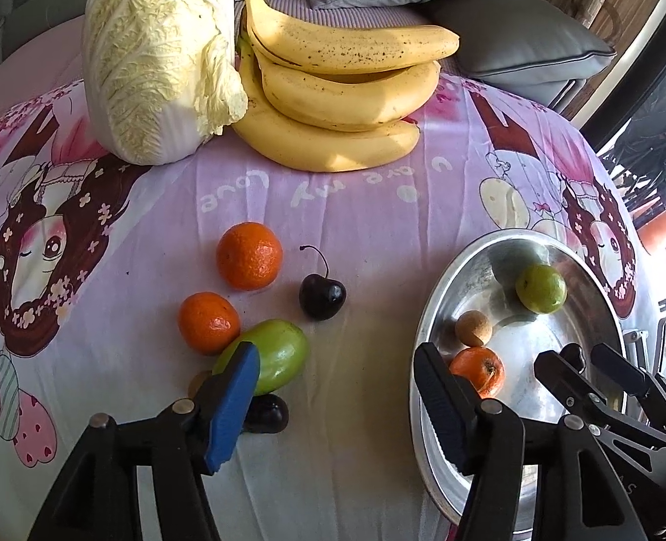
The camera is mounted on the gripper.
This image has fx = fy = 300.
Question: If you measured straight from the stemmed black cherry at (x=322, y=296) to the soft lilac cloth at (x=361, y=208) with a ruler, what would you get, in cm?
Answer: 7.9 cm

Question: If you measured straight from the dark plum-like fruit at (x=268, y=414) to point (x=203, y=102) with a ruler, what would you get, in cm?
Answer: 18.4 cm

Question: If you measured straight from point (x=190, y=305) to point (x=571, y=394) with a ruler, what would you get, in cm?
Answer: 20.5 cm

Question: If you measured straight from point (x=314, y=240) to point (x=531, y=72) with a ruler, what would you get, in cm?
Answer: 45.5 cm

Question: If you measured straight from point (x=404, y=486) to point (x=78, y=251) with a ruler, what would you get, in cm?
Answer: 28.3 cm

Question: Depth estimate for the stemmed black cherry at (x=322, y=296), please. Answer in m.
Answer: 0.172 m

